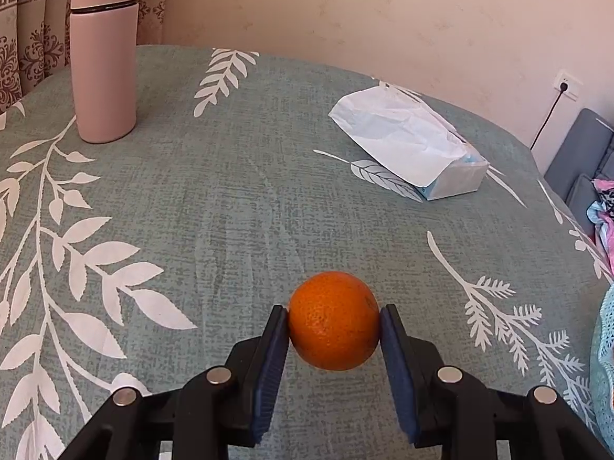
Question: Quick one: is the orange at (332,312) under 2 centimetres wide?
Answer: no

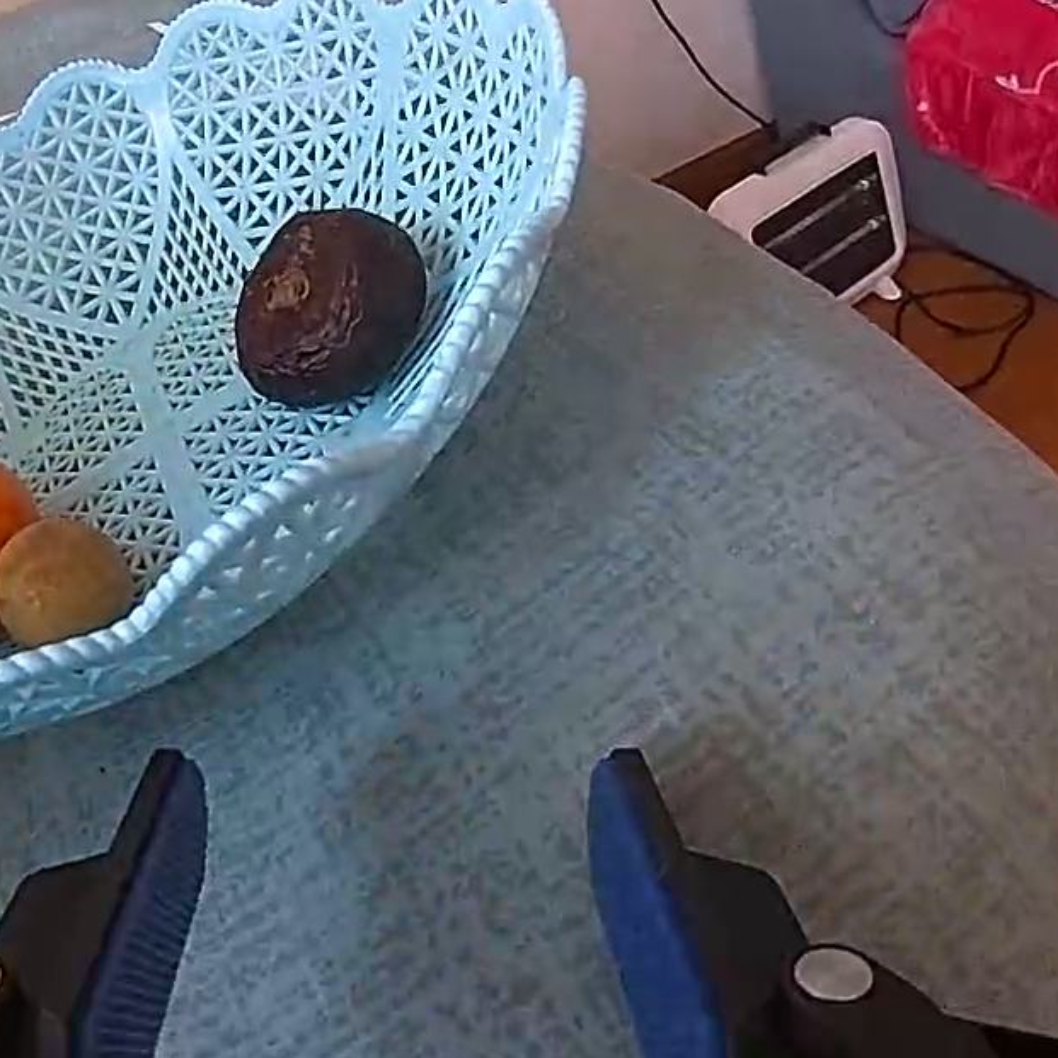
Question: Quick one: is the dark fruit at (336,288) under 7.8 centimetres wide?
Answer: yes

